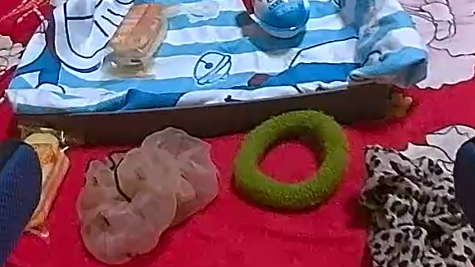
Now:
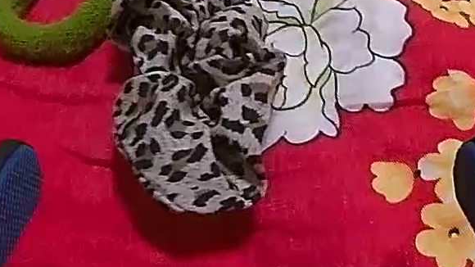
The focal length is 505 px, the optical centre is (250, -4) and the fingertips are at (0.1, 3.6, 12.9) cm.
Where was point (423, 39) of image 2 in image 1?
out of view
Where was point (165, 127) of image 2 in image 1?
[419, 261]
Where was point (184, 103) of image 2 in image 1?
[426, 245]
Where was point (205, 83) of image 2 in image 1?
[435, 231]
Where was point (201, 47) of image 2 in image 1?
[430, 207]
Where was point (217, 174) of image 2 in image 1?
out of view
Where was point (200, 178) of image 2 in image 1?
out of view
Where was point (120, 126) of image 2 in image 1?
[383, 262]
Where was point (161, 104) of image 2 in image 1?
[415, 247]
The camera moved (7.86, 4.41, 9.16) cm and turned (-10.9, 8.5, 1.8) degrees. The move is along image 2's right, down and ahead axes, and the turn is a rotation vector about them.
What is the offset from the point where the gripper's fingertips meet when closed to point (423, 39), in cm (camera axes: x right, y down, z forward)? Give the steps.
Same point in image 1: out of view, so can't triangulate
Depth by eye ≈ 19.2 cm
Right of the camera ≈ 6.9 cm
Down from the camera ≈ 1.7 cm
Offset = (right, down, depth) − fingertips = (6.9, 1.7, 19.2) − (0.1, 3.6, 12.9) = (6.8, -1.9, 6.3) cm
Between the fingers? no
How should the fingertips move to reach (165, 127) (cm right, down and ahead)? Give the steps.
Same point in image 1: (419, 261)
Lens distortion: too large to triangulate
Depth by eye ≈ 15.2 cm
Right of the camera ≈ -2.7 cm
Down from the camera ≈ 4.1 cm
Offset = (right, down, depth) − fingertips = (-2.7, 4.1, 15.2) − (0.1, 3.6, 12.9) = (-2.8, 0.5, 2.3) cm
Between the fingers? no
